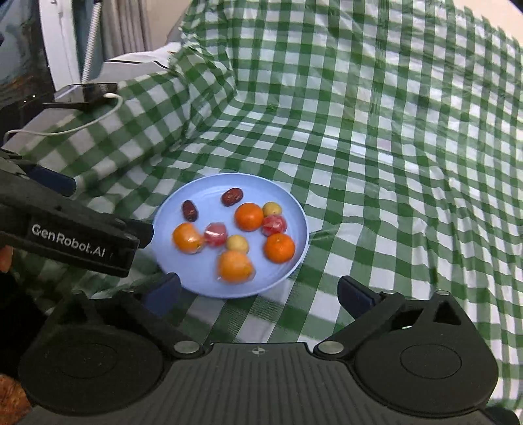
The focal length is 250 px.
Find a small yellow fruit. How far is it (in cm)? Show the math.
Location: (237, 242)
Edge pixels: (226, 240), (248, 245)
Size in the image = √((248 - 226)² + (245 - 240)²) = 23 px
Physical size ≈ 2.6 cm
Depth = focal length × physical size / size in the image = 250 × 2.6 / 23 = 28.3 cm
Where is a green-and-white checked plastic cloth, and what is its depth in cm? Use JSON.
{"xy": [384, 112], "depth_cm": 47.4}
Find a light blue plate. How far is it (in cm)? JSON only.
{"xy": [196, 269], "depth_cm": 27.7}
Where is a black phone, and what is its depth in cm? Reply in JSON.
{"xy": [75, 96], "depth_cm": 27.7}
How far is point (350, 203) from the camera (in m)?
0.367
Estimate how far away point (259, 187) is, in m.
0.362
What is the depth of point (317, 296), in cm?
26.4
